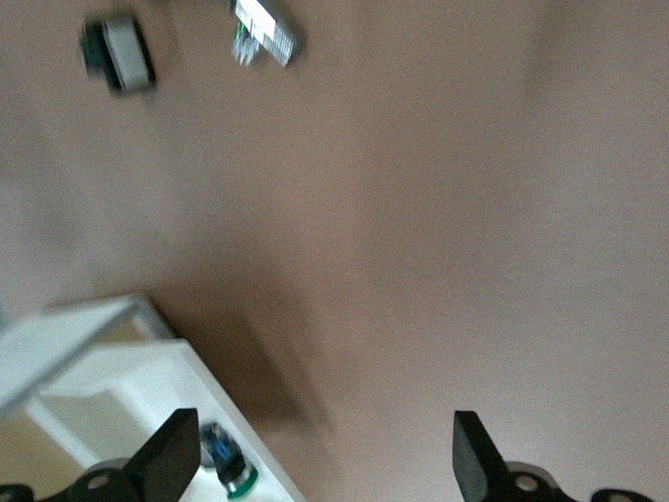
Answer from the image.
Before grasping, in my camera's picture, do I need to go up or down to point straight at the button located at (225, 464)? down
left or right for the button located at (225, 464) left
